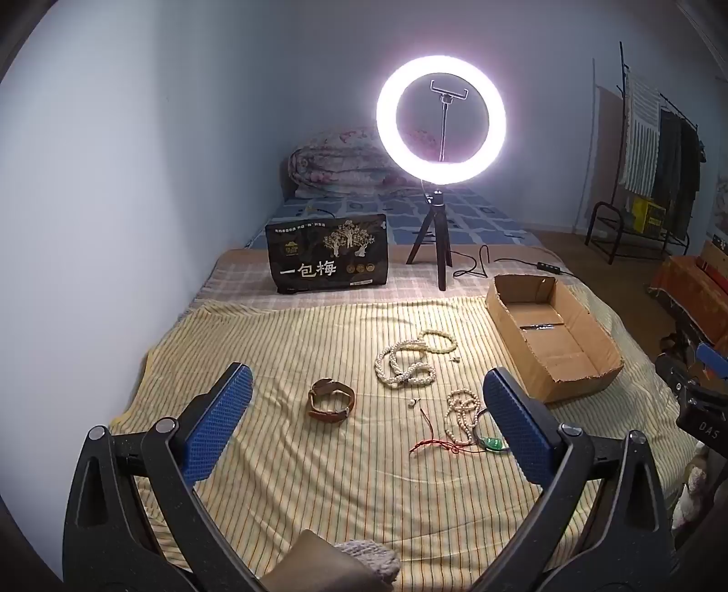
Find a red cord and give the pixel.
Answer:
(432,441)

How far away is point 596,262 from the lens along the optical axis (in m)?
1.43

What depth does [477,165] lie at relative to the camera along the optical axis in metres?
0.49

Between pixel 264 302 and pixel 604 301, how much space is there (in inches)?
60.47

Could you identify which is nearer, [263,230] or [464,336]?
[464,336]

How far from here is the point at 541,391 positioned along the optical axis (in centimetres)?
29.9

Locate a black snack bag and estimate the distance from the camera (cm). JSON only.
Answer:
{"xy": [328, 252], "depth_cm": 54.4}

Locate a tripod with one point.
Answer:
(442, 120)

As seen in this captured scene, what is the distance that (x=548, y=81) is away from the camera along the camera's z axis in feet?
4.10

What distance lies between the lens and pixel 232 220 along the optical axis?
74.1 centimetres

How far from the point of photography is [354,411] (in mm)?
334

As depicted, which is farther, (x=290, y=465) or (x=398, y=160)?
(x=398, y=160)

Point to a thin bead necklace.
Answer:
[462, 417]

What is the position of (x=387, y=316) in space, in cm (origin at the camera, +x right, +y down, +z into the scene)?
(4.1, 5.1, 48.9)

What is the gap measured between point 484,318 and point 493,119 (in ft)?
1.28

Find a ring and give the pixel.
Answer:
[492,442]

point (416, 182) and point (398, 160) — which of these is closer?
point (398, 160)

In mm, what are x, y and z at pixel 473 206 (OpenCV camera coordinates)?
(509, -375, 1203)

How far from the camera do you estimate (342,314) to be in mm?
501

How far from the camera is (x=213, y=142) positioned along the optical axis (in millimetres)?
577

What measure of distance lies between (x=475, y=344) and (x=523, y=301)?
0.18 meters

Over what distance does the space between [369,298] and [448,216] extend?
66.0cm

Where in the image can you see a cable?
(548,268)
